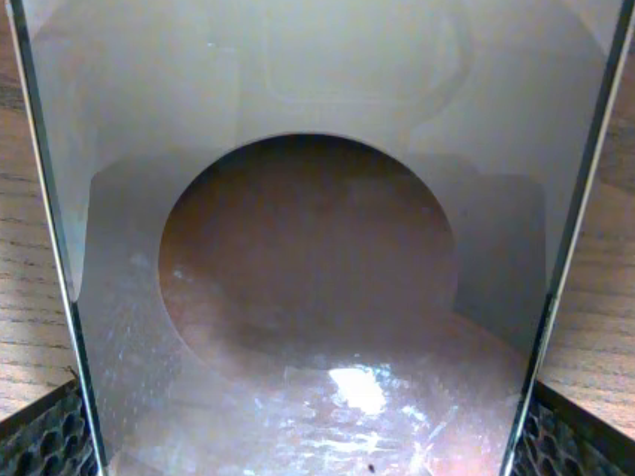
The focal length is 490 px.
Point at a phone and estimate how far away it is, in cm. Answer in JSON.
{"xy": [318, 132], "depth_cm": 7.2}
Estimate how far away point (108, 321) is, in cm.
8.6
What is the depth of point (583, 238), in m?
0.08
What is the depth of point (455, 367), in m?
0.09
